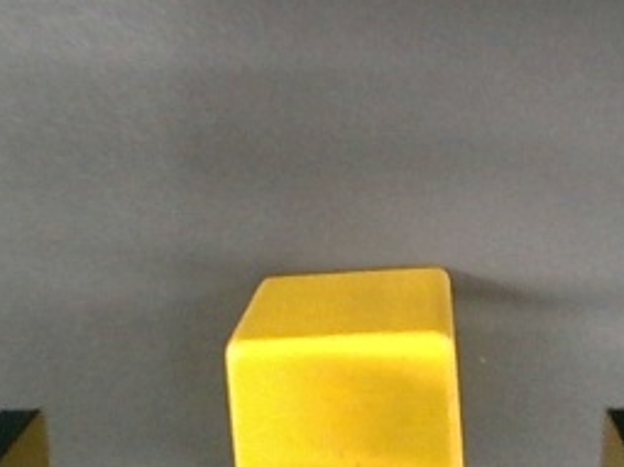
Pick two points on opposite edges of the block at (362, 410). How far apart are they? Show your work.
True size ~ 4.8 cm
Opposite edges: (231, 420), (460, 404)
Size in pixels = sqrt((460 - 231)**2 + (420 - 404)**2) = 230 px
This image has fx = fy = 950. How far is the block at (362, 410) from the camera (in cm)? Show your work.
Distance = focal length * true size / size in pixels = 950 * 4.8 / 230 = 19.8 cm
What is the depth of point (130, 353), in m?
0.251
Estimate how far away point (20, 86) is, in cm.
24.4
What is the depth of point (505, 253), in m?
0.243
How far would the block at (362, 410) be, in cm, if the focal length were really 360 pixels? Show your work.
Distance = focal length * true size / size in pixels = 360 * 4.8 / 230 = 7.5 cm
